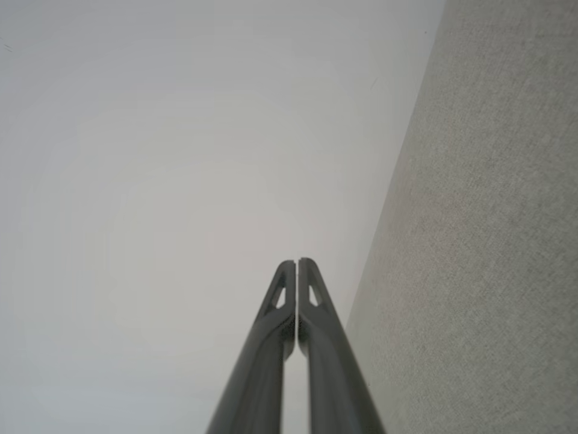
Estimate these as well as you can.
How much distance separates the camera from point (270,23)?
448 millimeters
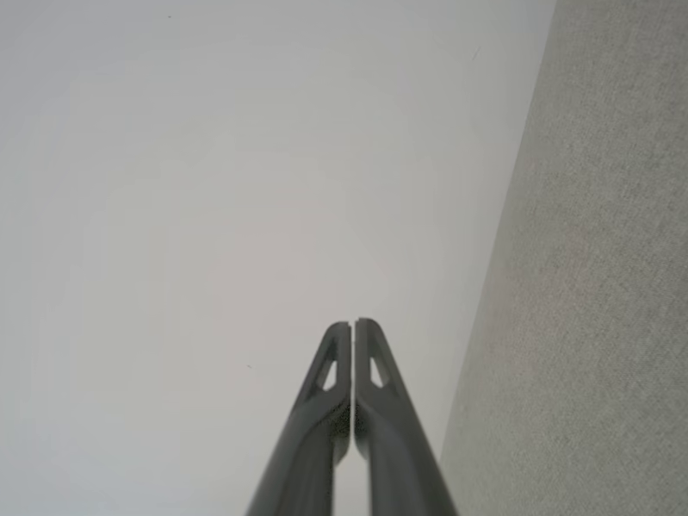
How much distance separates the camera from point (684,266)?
172 millimeters
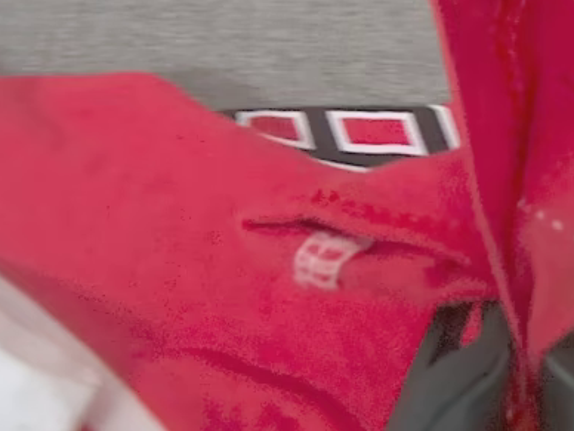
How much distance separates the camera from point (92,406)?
172 millimeters
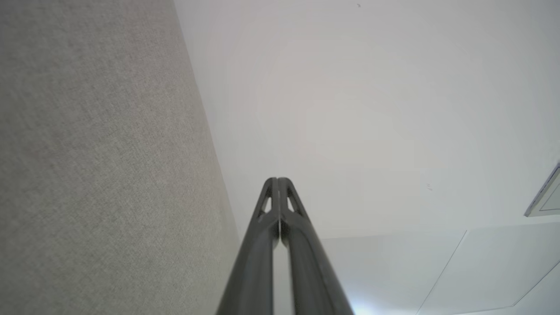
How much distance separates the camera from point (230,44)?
511 millimeters
